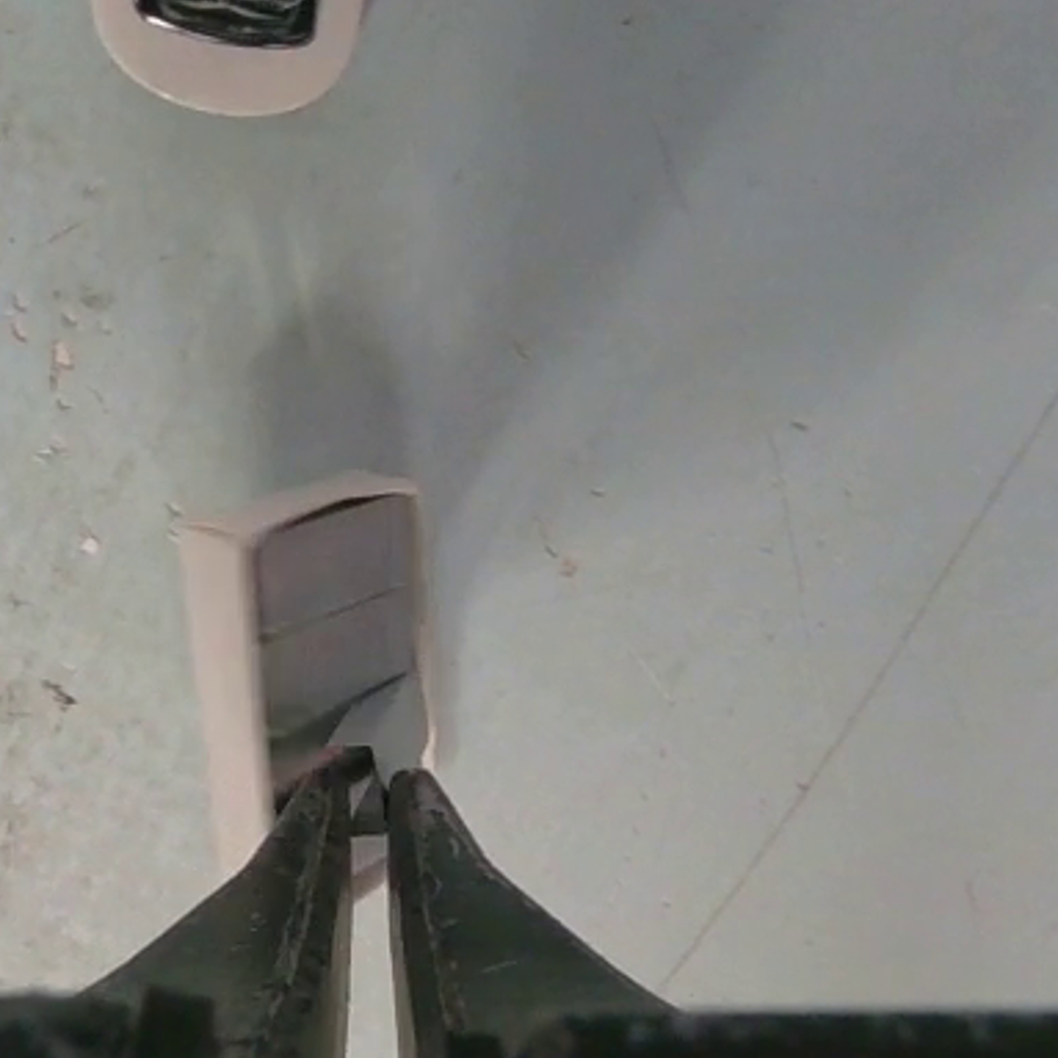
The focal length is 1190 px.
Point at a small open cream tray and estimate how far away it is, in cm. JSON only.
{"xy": [225, 683], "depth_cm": 15.8}
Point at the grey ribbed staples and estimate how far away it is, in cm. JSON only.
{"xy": [330, 600], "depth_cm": 15.4}
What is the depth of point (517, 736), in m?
0.18
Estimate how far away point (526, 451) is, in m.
0.16
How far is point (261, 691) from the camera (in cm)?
14.9
